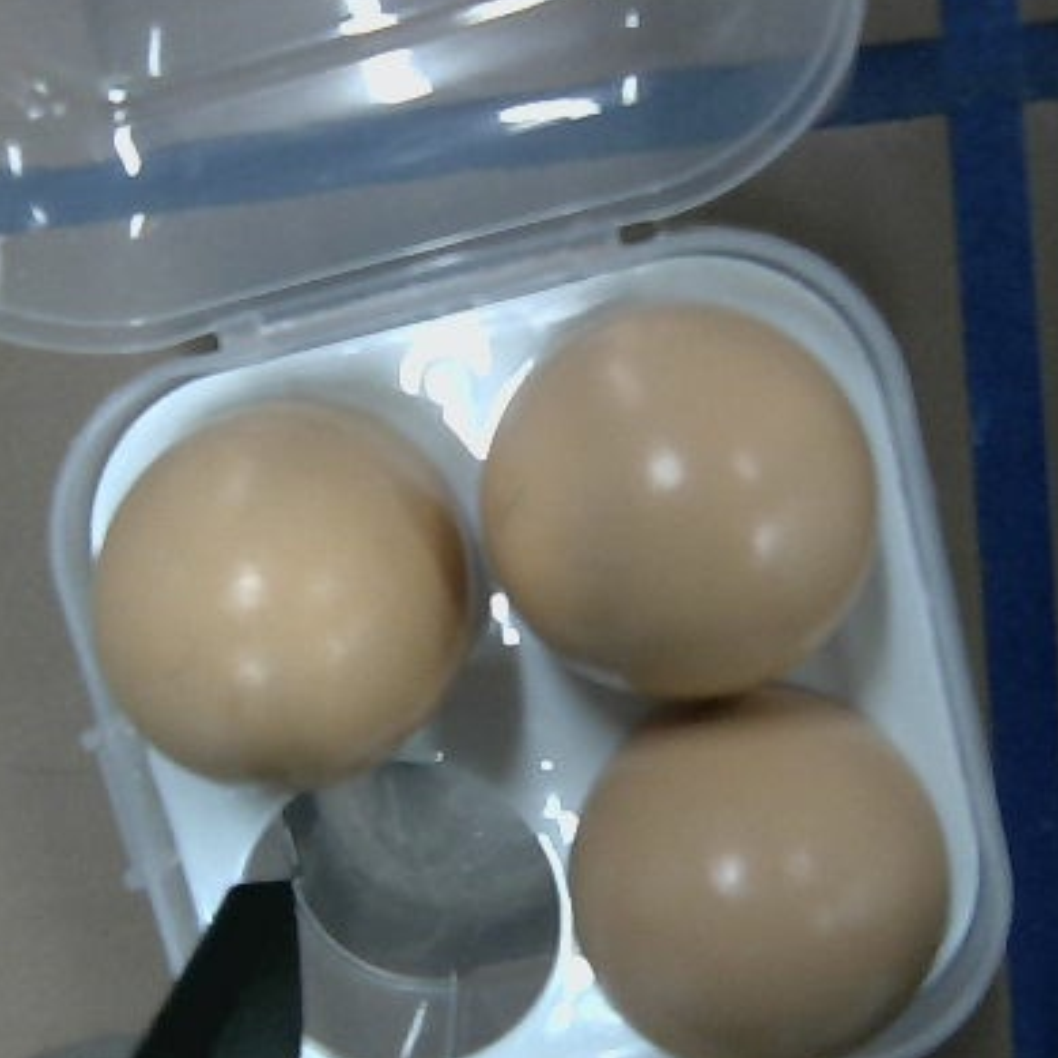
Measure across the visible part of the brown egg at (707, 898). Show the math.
Actual size ≈ 3.9 cm
Edges: (578, 929), (941, 844)
Apparent size = √((941 − 578)² + (929 − 844)²) = 373 px
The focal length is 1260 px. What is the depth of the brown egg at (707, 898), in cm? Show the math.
Distance from the camera = focal length × actual size / apparent size = 1260 × 3.9 / 373 = 13.2 cm
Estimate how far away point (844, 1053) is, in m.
0.128
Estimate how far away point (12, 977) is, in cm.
19.3
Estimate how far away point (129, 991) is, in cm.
19.2
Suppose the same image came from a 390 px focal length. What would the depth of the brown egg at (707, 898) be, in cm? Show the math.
Distance from the camera = focal length × actual size / apparent size = 390 × 3.9 / 373 = 4.1 cm
